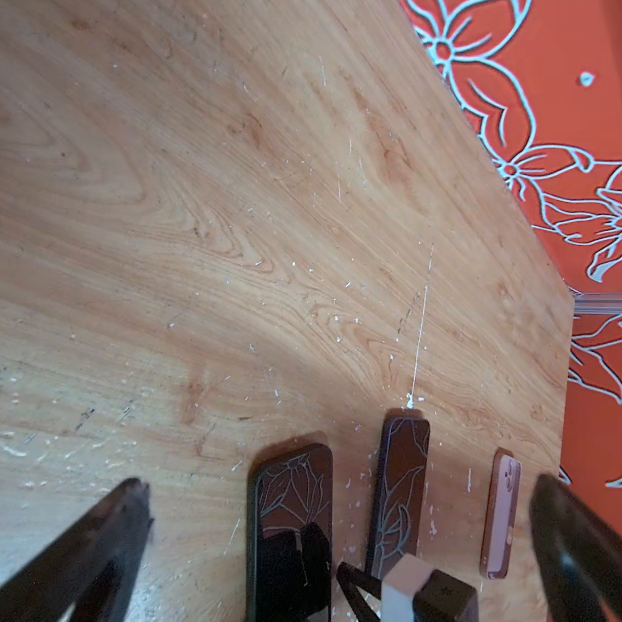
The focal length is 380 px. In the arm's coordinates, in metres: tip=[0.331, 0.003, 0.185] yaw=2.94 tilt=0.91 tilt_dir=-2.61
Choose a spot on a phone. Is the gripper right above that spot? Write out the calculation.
Phone: at (291, 505)
Where the gripper would land: (115, 396)
Error right in the image ≈ 0.120 m
Error up in the image ≈ -0.089 m
Image right, in the arm's axes = (cos(yaw), sin(yaw)) = (cos(2.94), sin(2.94)) = (-0.980, 0.200)
Image up, in the arm's axes = (-sin(yaw), cos(yaw)) = (-0.200, -0.980)
Move = error right × image right + error up × image up = 0.120 × (-0.980, 0.200) + (-0.089) × (-0.200, -0.980) = (-0.100, 0.111) m
New position = tip + move = (0.331, 0.003) + (-0.100, 0.111) = (0.231, 0.114) m
Distance to move = √((-0.100)² + 0.111²) = 0.149 m
Lined up (within 0.02 m)? 0.149 ≥ 0.02, so no
